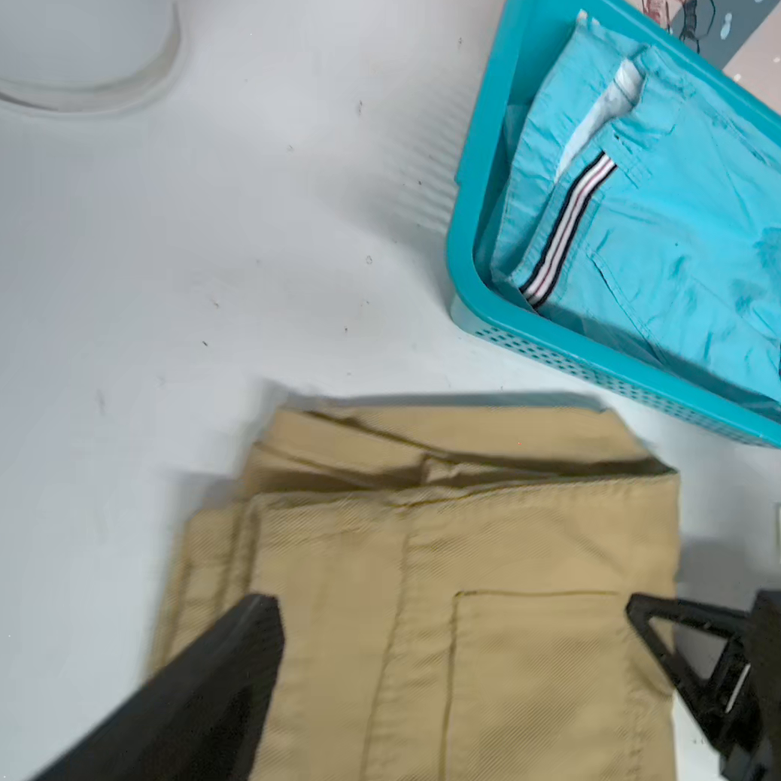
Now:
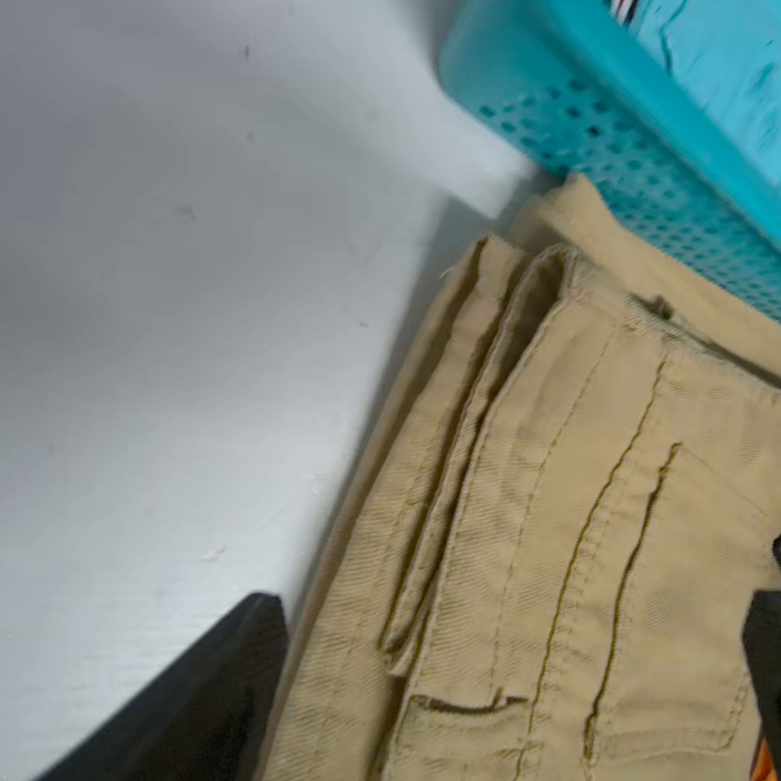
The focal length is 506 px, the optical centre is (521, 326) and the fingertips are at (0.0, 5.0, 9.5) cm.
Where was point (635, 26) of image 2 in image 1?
[567, 266]
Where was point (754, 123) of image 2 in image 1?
[678, 296]
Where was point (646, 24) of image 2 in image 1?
[578, 258]
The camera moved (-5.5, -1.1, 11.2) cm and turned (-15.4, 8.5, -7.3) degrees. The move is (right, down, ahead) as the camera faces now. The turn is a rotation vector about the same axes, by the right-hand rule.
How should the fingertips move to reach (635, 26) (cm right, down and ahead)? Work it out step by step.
Match in image 1: (567, 266)
Lens distortion: small
With the camera's turn undone = (567, 266) rotated by (15.4, -8.5, 7.3) degrees = (509, 123)
Parallax in x = 509 - 635 = -126 px
Pixels from centre = 509 - 521 = -12 px
Depth = (focal length * move right - pixels from centre * move ahead) / parallax = (506 * (-5.5) - (-12) * 11.2) / (-126) = (-2783 - (-134.4)) / (-126) = -2648.6 / (-126) = 21.0 cm
Right of the camera ≈ 4.7 cm
Down from the camera ≈ -11.7 cm
From the fingertips = (right, down, depth) - fingertips = (4.7, -11.7, 21.0) - (0.0, 5.0, 9.5) = (4.7, -16.7, 11.5) cm
If I closed now, would that point be between the fingertips? no
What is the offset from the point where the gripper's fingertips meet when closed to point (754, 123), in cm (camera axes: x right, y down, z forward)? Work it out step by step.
Match in image 1: (678, 296)
Lens distortion: small
With the camera's turn undone = (678, 296) rotated by (15.4, -8.5, 7.3) degrees = (615, 174)
Parallax in x = 615 - 754 = -139 px
Pixels from centre = 615 - 521 = 94 px
Depth = (focal length * move right - pixels from centre * move ahead) / parallax = (506 * (-5.5) - 94 * 11.2) / (-139) = (-2783 - 1052.8) / (-139) = -3835.8 / (-139) = 27.6 cm
Right of the camera ≈ 12.7 cm
Down from the camera ≈ -10.4 cm
From the fingertips = (right, down, depth) - fingertips = (12.7, -10.4, 27.6) - (0.0, 5.0, 9.5) = (12.7, -15.4, 18.1) cm
If I closed now, would that point be between the fingertips? no
